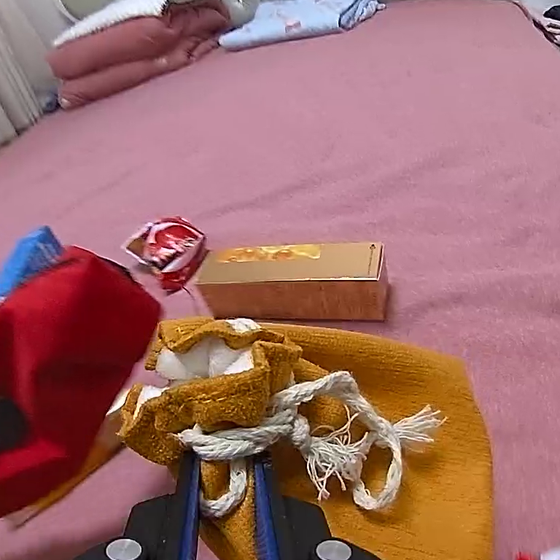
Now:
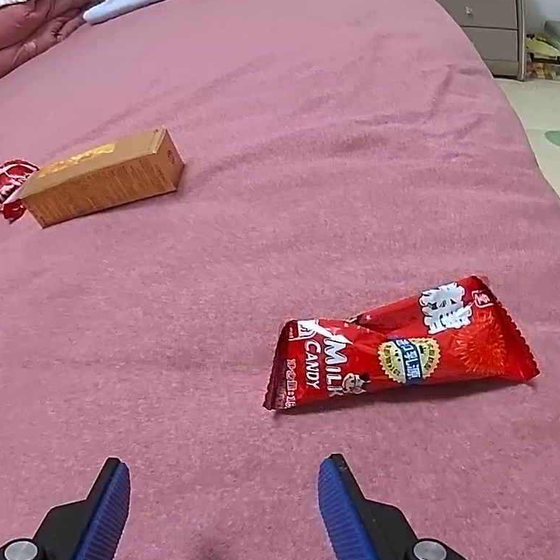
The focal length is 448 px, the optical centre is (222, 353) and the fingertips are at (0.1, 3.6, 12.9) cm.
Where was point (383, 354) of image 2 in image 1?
out of view
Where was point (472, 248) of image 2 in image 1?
out of view
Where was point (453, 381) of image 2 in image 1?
out of view
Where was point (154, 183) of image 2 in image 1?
[363, 308]
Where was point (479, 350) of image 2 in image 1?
out of view
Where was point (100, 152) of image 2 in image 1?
[302, 254]
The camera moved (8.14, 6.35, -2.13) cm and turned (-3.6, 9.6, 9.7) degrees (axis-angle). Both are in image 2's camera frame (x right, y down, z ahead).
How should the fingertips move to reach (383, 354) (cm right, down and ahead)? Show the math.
In image 1: out of view, so can't triangulate
Depth by eye ≈ 15.6 cm
Right of the camera ≈ 5.9 cm
Down from the camera ≈ 0.0 cm
Offset = (right, down, depth) − fingertips = (5.9, 0.0, 15.6) − (0.1, 3.6, 12.9) = (5.8, -3.6, 2.7) cm
Between the fingers? no
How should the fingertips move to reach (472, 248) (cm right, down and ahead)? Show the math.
In image 1: out of view, so can't triangulate
Depth by eye ≈ 19.6 cm
Right of the camera ≈ 12.6 cm
Down from the camera ≈ -5.3 cm
Offset = (right, down, depth) − fingertips = (12.6, -5.3, 19.6) − (0.1, 3.6, 12.9) = (12.5, -8.9, 6.7) cm
Between the fingers? no
